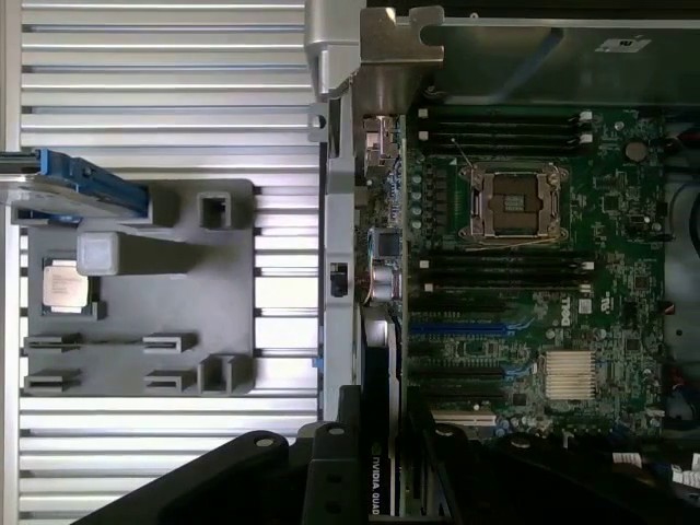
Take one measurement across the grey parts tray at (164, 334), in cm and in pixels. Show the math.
Real size ≈ 21.5 cm
Edge pixels: (28, 288), (252, 288)
Size in pixels = 252 − 28 = 224 px
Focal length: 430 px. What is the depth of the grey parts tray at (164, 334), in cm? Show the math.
Depth = focal length × real size / size in pixels = 430 × 21.5 / 224 = 41.3 cm
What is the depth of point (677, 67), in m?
0.320
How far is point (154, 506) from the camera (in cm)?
8.2
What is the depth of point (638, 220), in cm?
39.5
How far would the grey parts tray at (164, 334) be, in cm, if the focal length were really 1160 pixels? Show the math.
Depth = focal length × real size / size in pixels = 1160 × 21.5 / 224 = 111.3 cm
